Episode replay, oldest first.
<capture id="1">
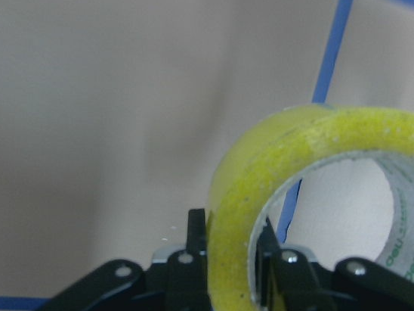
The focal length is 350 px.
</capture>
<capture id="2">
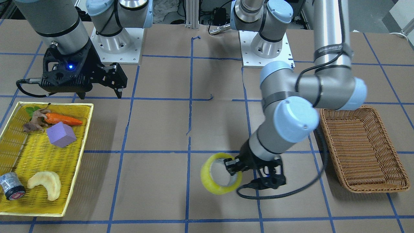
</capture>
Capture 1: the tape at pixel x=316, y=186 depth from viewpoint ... 11 in
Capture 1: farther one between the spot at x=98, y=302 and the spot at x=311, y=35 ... The spot at x=311, y=35
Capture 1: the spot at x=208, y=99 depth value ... 10 in
